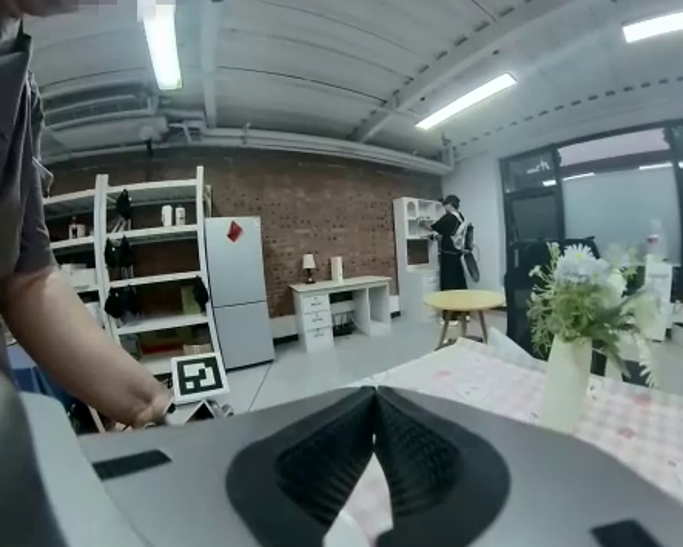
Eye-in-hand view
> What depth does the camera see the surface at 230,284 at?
about 2.21 metres
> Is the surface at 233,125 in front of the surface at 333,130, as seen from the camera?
yes
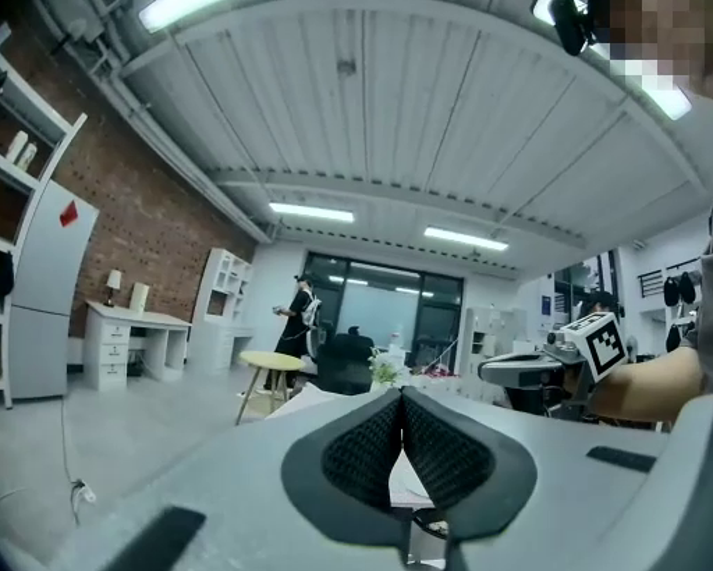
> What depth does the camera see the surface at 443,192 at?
about 2.36 metres
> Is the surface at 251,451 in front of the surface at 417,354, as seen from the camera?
yes
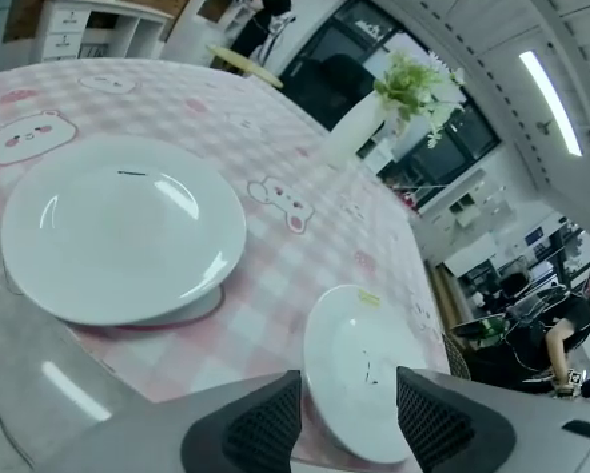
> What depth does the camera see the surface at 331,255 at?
about 0.23 metres
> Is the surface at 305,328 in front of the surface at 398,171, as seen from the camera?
yes
